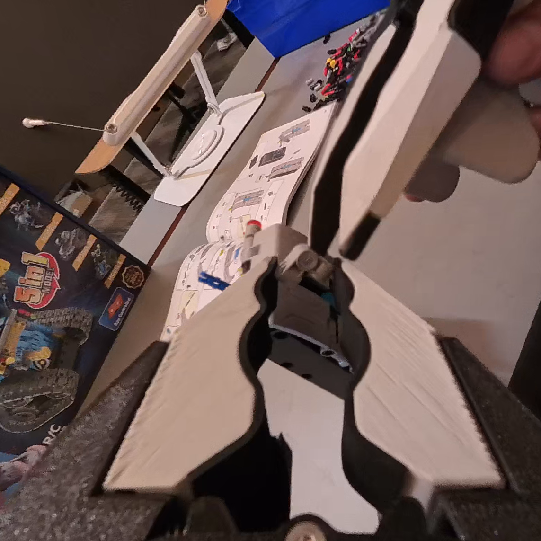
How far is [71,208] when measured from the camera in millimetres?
3681

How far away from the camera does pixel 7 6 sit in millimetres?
486

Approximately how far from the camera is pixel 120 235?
304.5 centimetres

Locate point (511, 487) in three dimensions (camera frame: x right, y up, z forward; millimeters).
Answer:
(40, -36, 56)

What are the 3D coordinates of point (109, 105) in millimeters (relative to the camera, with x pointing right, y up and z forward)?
(-191, 199, 511)

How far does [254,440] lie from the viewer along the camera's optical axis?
0.226ft

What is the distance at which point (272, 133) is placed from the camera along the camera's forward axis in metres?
0.527

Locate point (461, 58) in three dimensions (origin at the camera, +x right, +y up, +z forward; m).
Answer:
(0.053, 0.057, 0.102)

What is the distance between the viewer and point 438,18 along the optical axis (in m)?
0.107

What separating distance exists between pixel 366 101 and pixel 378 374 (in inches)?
4.31

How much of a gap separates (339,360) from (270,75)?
23.65 inches

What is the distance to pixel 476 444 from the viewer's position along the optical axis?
63 millimetres

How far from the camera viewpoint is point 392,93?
11.4cm

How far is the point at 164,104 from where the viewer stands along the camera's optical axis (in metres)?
3.519
